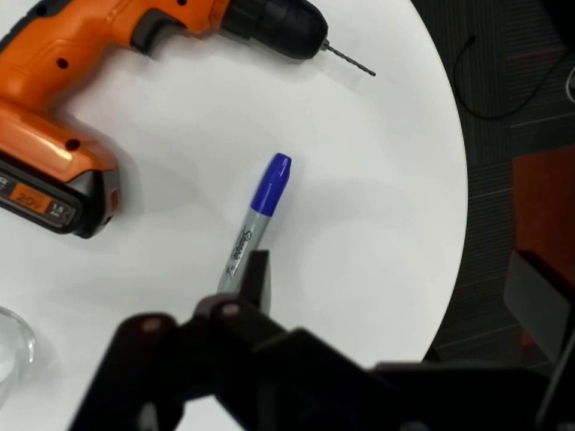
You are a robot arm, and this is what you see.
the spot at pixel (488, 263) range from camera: 134.2 cm.
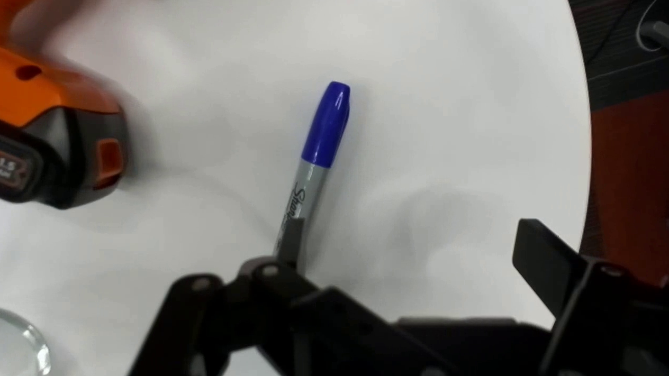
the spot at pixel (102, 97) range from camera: 19.7 cm.
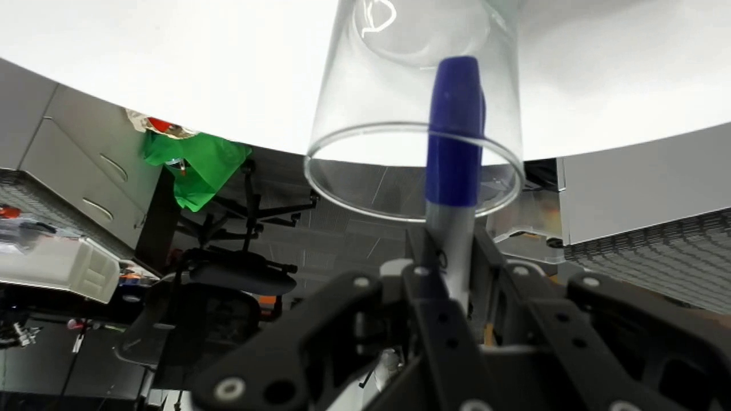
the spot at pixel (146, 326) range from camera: 233.6 cm.
